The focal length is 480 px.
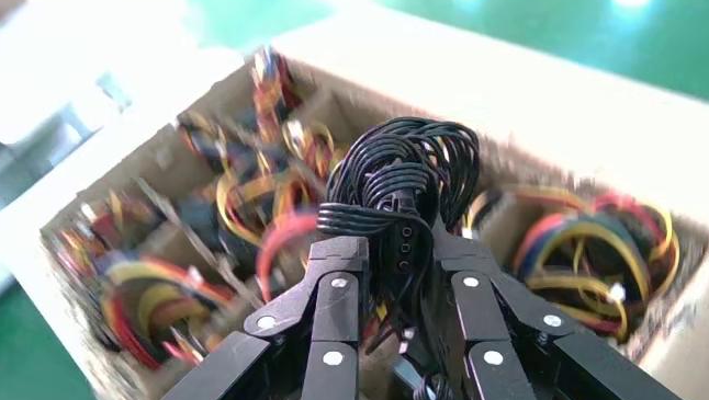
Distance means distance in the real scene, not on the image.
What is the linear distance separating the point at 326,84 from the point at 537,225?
0.204 meters

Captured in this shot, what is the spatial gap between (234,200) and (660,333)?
24.4 centimetres

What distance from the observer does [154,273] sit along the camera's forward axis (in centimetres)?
29.1

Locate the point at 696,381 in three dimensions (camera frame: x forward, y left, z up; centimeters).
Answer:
(20.8, -15.4, -8.2)

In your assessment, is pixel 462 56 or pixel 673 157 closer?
pixel 673 157

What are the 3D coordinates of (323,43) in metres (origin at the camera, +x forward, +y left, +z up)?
(0.437, 0.028, 0.141)

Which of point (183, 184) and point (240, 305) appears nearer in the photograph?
point (240, 305)

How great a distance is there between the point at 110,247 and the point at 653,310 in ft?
1.109

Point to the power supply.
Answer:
(402,184)

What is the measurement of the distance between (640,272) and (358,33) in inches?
12.66

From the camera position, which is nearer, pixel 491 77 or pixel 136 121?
pixel 491 77

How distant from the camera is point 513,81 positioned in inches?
13.71

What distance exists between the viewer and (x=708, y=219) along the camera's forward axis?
0.229m

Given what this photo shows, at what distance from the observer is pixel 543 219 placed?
0.276 m

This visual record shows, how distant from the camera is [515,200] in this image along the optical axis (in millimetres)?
267

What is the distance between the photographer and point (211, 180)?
43.6 centimetres

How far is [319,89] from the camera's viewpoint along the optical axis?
0.393m

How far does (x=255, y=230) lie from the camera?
30.4 centimetres
